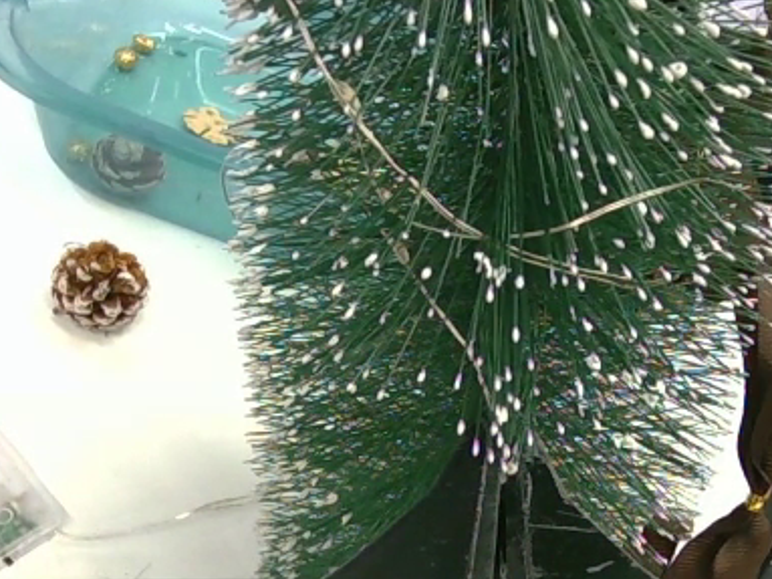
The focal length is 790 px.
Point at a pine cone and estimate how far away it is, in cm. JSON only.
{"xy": [97, 279], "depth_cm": 37.4}
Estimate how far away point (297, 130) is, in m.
0.12
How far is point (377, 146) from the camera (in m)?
0.12
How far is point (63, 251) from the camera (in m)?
0.41
